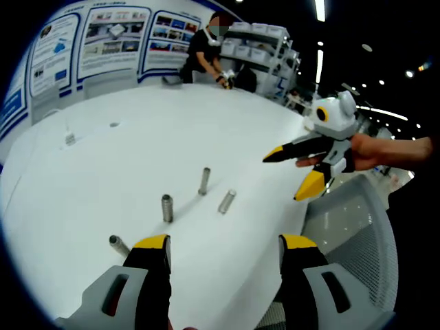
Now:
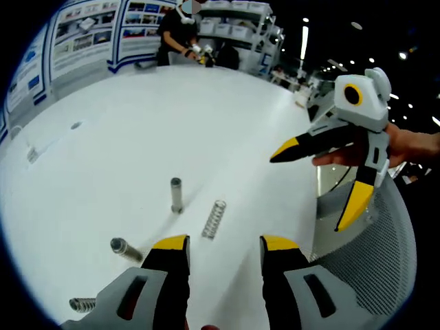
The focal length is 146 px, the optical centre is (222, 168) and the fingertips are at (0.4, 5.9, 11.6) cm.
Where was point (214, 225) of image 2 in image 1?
[226, 205]
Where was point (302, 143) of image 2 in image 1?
[286, 149]
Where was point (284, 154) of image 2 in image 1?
[272, 157]
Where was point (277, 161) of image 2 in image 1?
[267, 162]
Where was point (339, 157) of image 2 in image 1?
[316, 160]
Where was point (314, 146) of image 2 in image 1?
[296, 152]
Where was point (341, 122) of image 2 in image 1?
[317, 134]
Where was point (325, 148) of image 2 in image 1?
[305, 153]
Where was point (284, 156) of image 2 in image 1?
[272, 158]
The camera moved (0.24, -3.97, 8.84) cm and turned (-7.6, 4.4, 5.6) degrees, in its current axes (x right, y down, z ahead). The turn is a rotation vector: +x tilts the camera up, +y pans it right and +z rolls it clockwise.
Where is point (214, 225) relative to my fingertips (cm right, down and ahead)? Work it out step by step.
Same point in image 1: (226, 205)
Lens distortion: small
Corrected for the turn = (226, 205) rotated by (7.6, -4.4, -5.6) degrees = (217, 185)
Shift in y = 185 - 225 = -40 px
Pixels from centre = 185 - 168 = 17 px
Depth = (focal length · move down - pixels from centre · move ahead) / shift = (146 · (-3.97) - 17 · 8.84) / (-40) = (-579.62 - 150.28) / (-40) = -729.9 / (-40) = 18.2 cm
Right of the camera ≈ -1.0 cm
Down from the camera ≈ 7.5 cm
Offset = (right, down, depth) - fingertips = (-1.0, 7.5, 18.2) - (0.4, 5.9, 11.6) = (-1.4, 1.6, 6.6) cm
If I closed now, would that point be between the fingertips? no
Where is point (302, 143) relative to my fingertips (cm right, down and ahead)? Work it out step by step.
Same point in image 1: (286, 149)
Lens distortion: too large to triangulate
Estimated depth ≈ 16.9 cm
Right of the camera ≈ 10.6 cm
Down from the camera ≈ -3.3 cm
Offset = (right, down, depth) - fingertips = (10.6, -3.3, 16.9) - (0.4, 5.9, 11.6) = (10.2, -9.2, 5.3) cm
If I closed now, would that point be between the fingertips? no
